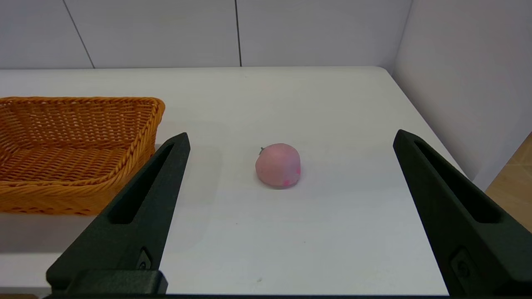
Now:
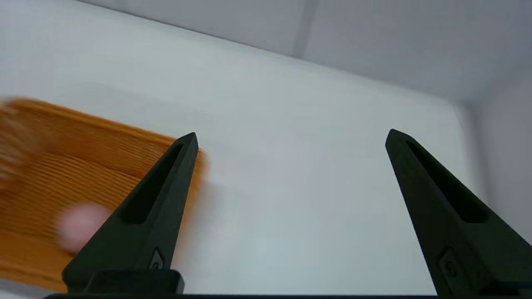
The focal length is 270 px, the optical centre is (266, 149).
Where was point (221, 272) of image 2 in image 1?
[198, 202]
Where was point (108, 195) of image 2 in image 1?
[77, 169]
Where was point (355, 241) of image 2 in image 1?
[327, 155]
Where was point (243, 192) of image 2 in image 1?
[212, 145]
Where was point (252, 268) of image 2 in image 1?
[229, 193]
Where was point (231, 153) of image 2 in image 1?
[197, 124]
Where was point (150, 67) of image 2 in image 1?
[117, 89]
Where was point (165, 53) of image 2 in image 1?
[130, 80]
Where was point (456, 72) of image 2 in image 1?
[371, 34]
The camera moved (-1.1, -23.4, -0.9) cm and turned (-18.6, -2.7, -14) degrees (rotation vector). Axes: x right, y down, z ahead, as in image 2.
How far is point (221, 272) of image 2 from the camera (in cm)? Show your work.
Match in image 1: (198, 202)
Lens distortion: small
Without the rotation = (198, 202) rotated by (18.6, 2.7, 14) degrees = (211, 98)
Shift in y = 98 − 272 = -174 px
Pixels from centre = 98 − 149 = -51 px
Depth = (focal length × move down − pixels from centre × move ahead) / shift = (270 × (-23.4) − (-51) × (-0.9)) / (-174) = (-6318 − 45.9) / (-174) = -6363.9 / (-174) = 36.6 cm
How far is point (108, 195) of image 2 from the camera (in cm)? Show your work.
Match in image 1: (77, 169)
Lens distortion: small
Without the rotation = (77, 169) rotated by (18.6, 2.7, 14) degrees = (97, 35)
Shift in y = 35 − 195 = -160 px
Pixels from centre = 35 − 149 = -114 px
Depth = (focal length × move down − pixels from centre × move ahead) / shift = (270 × (-23.4) − (-114) × (-0.9)) / (-160) = (-6318 − 102.6) / (-160) = -6420.6 / (-160) = 40.1 cm
